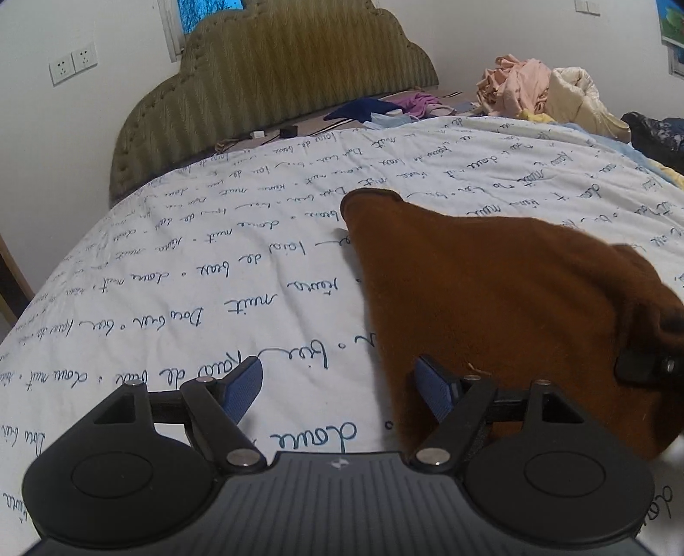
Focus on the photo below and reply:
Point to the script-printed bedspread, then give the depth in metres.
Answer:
(213, 274), 0.306 metres

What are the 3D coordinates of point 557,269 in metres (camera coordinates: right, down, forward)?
(0.154, -0.007, 0.195)

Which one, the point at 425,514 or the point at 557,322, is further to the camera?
the point at 557,322

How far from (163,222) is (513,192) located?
47.5 cm

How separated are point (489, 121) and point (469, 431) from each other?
2.266ft

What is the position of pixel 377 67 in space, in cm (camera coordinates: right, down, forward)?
(19.9, -115.7, 150.6)

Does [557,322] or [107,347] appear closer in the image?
[557,322]

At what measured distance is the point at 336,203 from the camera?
397 millimetres

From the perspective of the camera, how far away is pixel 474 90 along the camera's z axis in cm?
176.9

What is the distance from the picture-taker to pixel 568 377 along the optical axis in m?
0.136

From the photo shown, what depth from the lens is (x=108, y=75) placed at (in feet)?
2.331

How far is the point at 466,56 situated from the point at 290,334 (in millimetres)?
2272

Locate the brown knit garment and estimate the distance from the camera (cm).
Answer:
[494,308], 18.1 cm

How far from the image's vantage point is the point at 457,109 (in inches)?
45.57

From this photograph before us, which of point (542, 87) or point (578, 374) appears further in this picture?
point (542, 87)

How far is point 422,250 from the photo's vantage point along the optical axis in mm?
233

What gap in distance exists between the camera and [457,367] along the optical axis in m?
0.155

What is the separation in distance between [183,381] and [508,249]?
26.8 cm

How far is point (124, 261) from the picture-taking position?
0.336 metres
